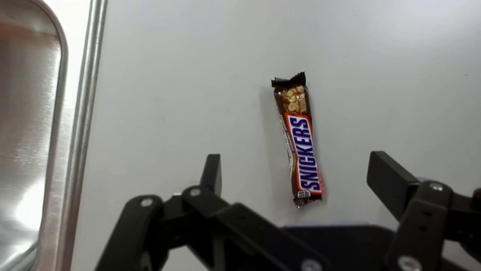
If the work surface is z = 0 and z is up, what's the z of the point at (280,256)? Approx. 0.211 m
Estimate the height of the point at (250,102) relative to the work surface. Approx. 0.000 m
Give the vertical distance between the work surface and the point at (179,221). Approx. 0.176 m
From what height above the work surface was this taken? Approx. 0.277 m
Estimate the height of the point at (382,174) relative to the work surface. Approx. 0.142 m
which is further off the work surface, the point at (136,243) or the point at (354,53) The point at (136,243)
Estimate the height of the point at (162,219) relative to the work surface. Approx. 0.177 m
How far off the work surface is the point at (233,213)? Approx. 0.190 m
